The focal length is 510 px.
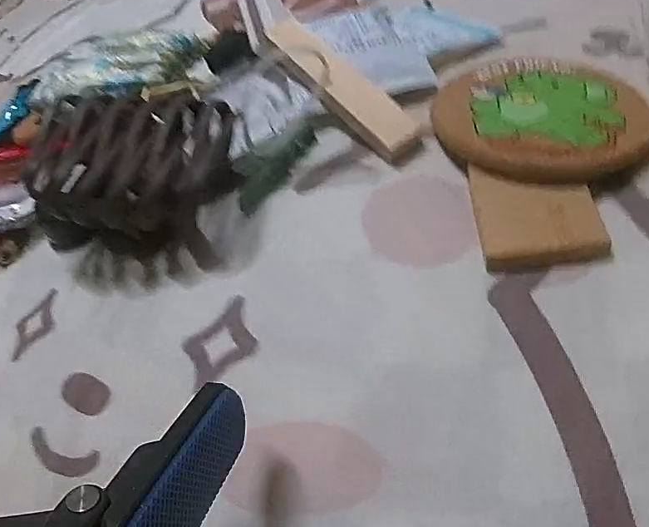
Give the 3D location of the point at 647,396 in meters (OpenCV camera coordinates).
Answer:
(0.083, 0.037, 0.112)

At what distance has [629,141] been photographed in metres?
0.162

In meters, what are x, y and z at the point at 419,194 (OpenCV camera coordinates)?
(0.035, -0.026, 0.186)

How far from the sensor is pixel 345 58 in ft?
0.706

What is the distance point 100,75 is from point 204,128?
96mm

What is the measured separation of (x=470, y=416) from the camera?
126mm

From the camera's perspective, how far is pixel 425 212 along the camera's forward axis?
0.586 feet

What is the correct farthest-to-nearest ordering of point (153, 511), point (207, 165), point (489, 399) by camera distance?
point (207, 165), point (489, 399), point (153, 511)

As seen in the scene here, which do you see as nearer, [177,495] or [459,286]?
[177,495]

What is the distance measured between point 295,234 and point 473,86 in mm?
104

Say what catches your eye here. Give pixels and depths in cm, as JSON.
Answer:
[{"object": "flat wooden board", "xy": [543, 223], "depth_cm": 15.5}]

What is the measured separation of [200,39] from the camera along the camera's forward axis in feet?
0.843

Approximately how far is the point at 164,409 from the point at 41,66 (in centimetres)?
43.6

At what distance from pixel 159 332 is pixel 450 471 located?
0.357ft

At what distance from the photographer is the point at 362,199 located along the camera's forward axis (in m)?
0.192

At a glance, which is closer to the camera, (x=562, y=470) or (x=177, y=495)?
(x=177, y=495)

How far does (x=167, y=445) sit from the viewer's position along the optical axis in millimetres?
93

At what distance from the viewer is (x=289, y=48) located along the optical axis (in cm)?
22.4
